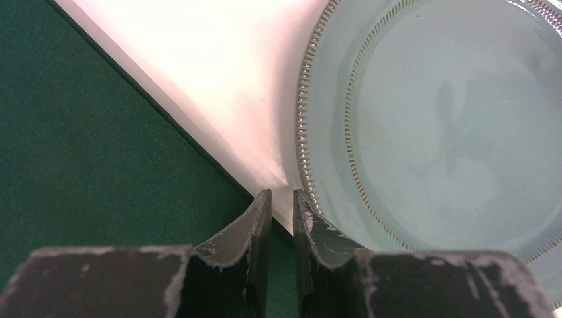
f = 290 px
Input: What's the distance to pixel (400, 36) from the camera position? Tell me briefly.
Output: The distance between the lens and pixel (400, 36) is 155 mm.
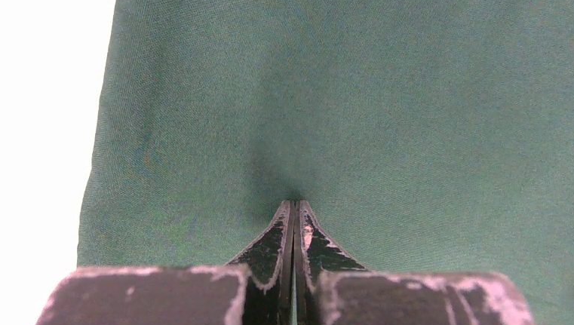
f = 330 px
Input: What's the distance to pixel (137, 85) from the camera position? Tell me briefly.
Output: The distance between the lens and pixel (137, 85) is 127 mm.
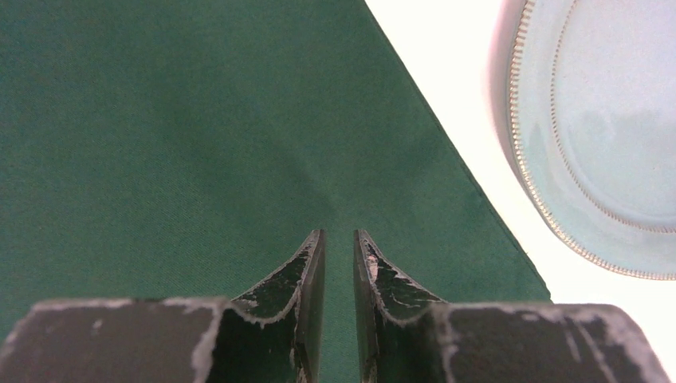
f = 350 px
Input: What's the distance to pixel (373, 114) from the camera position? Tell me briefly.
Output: The distance between the lens and pixel (373, 114) is 165 mm.
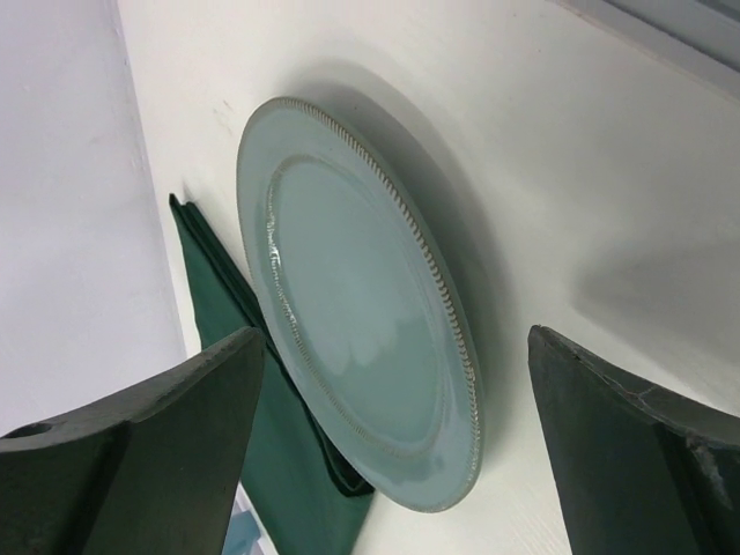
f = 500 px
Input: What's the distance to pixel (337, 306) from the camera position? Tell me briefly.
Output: The distance between the lens and pixel (337, 306) is 286 mm.
